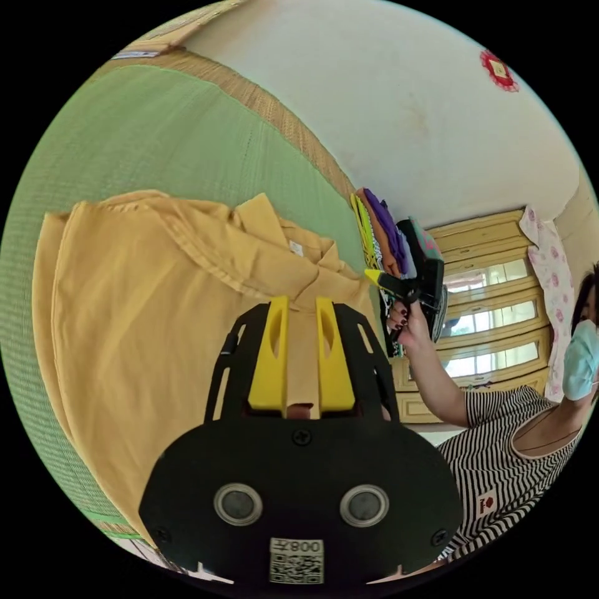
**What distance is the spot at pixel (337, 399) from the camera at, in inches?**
I'd say 2.5 inches.

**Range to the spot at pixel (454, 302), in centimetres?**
Roughly 138.5 centimetres from the viewpoint.

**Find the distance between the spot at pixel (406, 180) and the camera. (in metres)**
About 0.738 metres.

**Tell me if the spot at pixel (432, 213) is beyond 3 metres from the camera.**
No

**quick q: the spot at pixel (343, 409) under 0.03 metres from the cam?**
No

